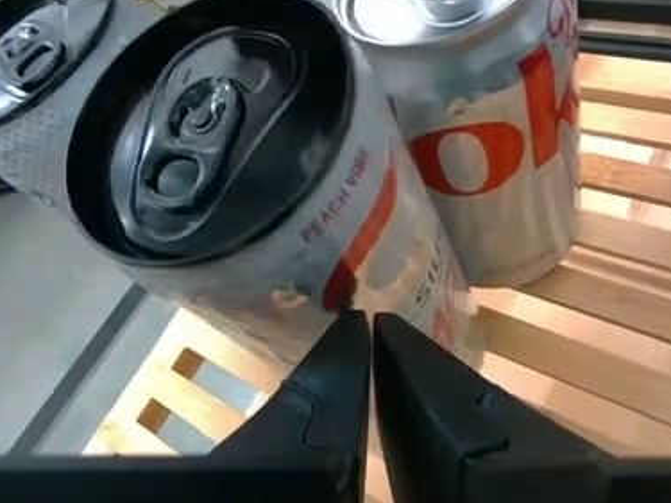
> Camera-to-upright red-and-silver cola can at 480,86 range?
Somewhere near 13.5 cm.
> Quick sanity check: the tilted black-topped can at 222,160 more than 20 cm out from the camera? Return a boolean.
False
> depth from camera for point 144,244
9.9 cm, roughly.
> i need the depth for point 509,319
The depth is 22.2 cm.
